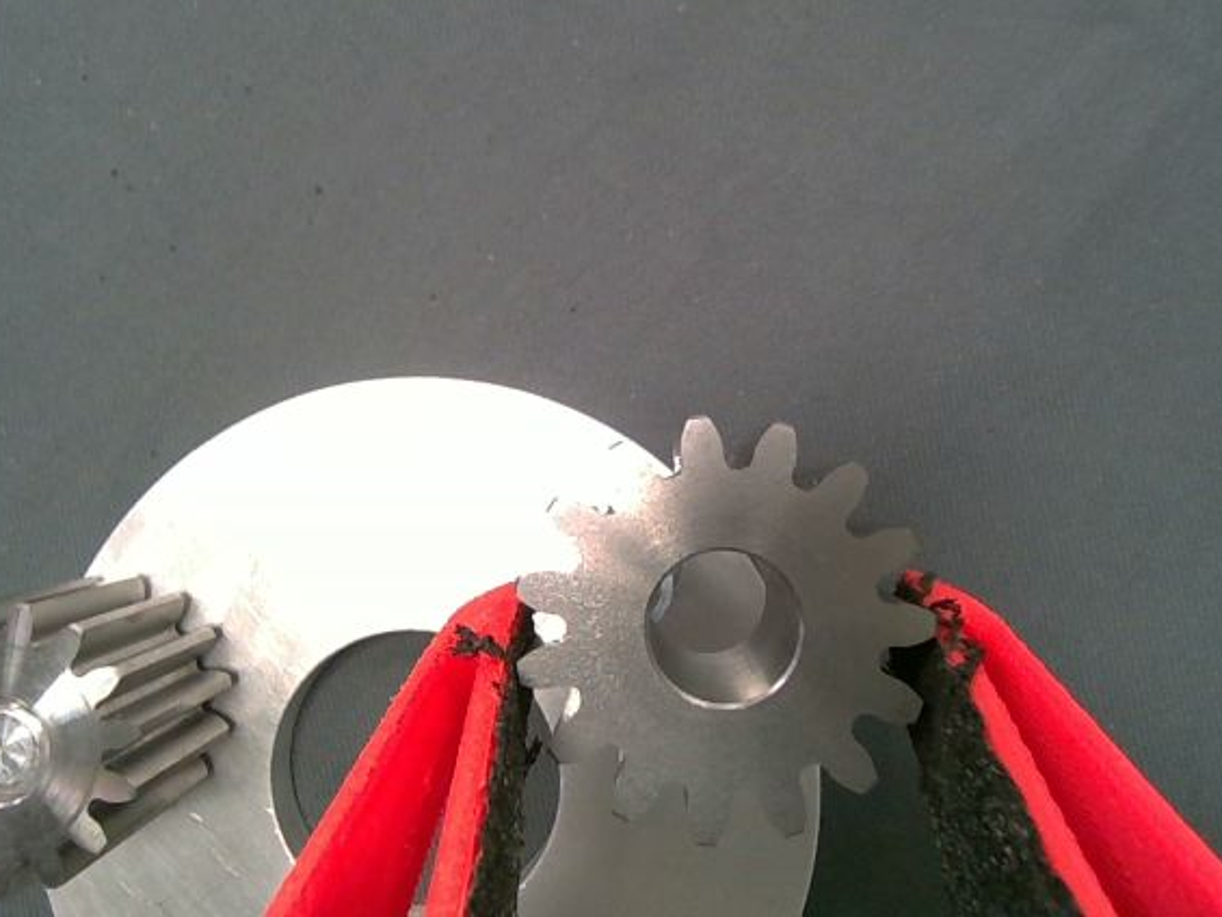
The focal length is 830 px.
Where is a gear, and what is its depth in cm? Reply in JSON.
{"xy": [727, 680], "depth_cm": 8.3}
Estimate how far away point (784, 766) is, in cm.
7.7
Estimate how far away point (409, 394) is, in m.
0.147
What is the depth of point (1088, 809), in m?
0.065
